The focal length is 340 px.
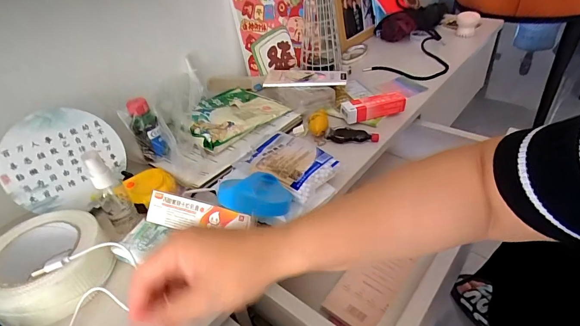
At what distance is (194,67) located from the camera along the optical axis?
645 mm

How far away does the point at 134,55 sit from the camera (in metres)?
0.638

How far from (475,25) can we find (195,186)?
778mm

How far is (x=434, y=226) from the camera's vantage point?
0.986 feet

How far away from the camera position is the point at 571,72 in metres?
1.413

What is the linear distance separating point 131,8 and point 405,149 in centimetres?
57.1

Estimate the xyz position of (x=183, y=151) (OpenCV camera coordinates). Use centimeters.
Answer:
(-17.5, -1.9, 56.0)

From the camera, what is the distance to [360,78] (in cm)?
73.1

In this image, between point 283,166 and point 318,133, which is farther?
point 318,133

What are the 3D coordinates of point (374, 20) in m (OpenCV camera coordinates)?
(0.213, -0.361, 0.863)

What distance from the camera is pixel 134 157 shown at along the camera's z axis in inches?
21.72

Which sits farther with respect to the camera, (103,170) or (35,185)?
(35,185)

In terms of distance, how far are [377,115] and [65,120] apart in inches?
18.74

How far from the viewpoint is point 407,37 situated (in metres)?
0.822

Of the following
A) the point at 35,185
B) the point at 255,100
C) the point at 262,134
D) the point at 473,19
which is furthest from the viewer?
the point at 473,19

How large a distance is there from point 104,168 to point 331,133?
34.3cm

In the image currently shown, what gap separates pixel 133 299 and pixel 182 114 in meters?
0.381

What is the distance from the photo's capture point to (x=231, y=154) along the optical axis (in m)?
0.543

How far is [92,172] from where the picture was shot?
0.381 meters

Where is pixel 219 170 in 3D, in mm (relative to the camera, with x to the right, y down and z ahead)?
(-107, 11, 516)

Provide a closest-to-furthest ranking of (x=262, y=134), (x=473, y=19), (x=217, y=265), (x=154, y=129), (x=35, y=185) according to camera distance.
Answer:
(x=217, y=265), (x=35, y=185), (x=154, y=129), (x=262, y=134), (x=473, y=19)

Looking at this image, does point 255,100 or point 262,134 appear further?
point 255,100
